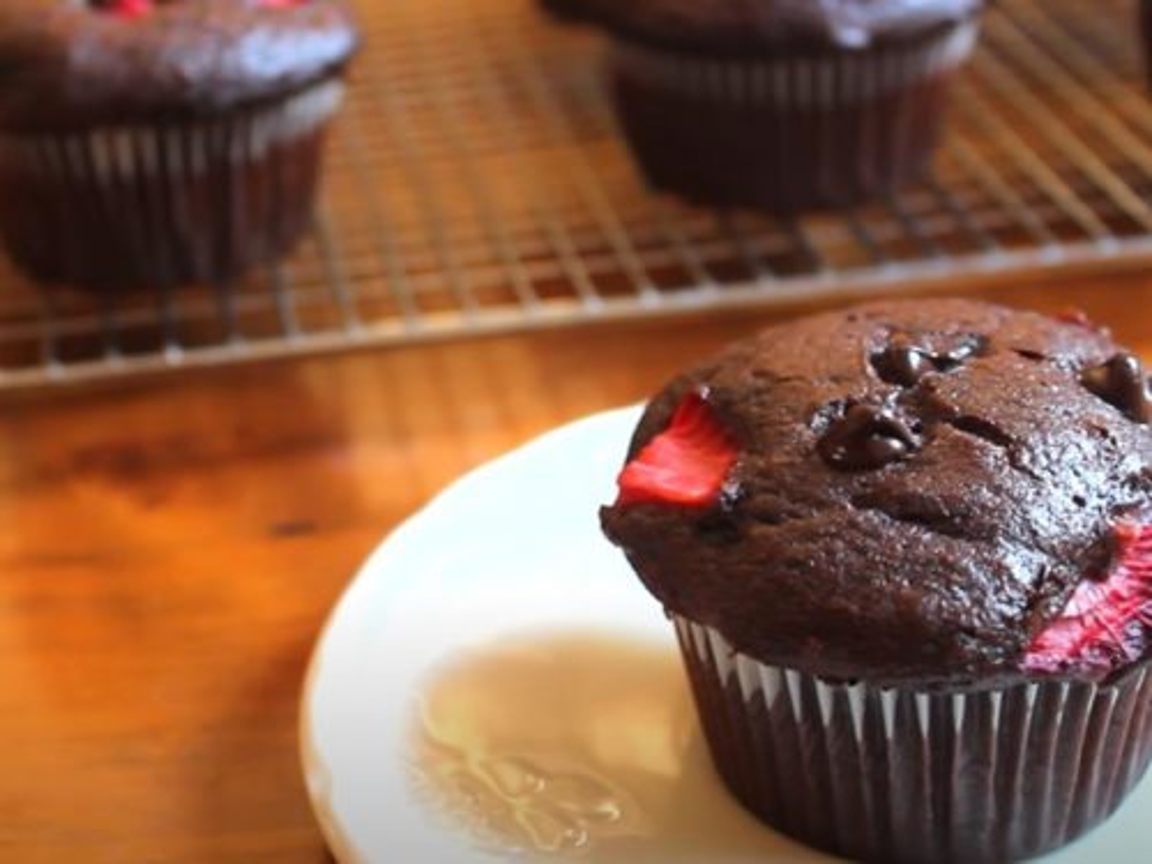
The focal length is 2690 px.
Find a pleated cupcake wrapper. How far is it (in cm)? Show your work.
Location: (796, 72)
Opposite edges: (616, 72), (971, 54)
Apparent size = sqrt((971 - 616)^2 + (72 - 54)^2) = 355 px
Physical size ≈ 6.8 cm
Distance from the camera = focal length * physical size / apparent size = 2690 * 6.8 / 355 = 51.5 cm
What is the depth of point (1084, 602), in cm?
33.8
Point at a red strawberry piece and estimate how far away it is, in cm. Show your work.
Location: (680, 461)
Opposite edges: (618, 503), (720, 427)
Apparent size = sqrt((720 - 618)^2 + (503 - 427)^2) = 127 px
Physical size ≈ 1.7 cm
Distance from the camera = focal length * physical size / apparent size = 2690 * 1.7 / 127 = 36.0 cm
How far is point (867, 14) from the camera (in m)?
0.503
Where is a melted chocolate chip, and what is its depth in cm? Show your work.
Location: (922, 360)
Opposite edges: (874, 367), (984, 346)
Apparent size = sqrt((984 - 874)^2 + (367 - 346)^2) = 112 px
Physical size ≈ 1.5 cm
Distance from the camera = focal length * physical size / apparent size = 2690 * 1.5 / 112 = 36.0 cm
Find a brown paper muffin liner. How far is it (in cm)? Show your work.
Location: (786, 118)
Opposite edges: (625, 132), (943, 109)
Apparent size = sqrt((943 - 625)^2 + (132 - 109)^2) = 319 px
Physical size ≈ 6.2 cm
Distance from the camera = focal length * physical size / apparent size = 2690 * 6.2 / 319 = 52.3 cm
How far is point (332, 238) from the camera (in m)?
0.538
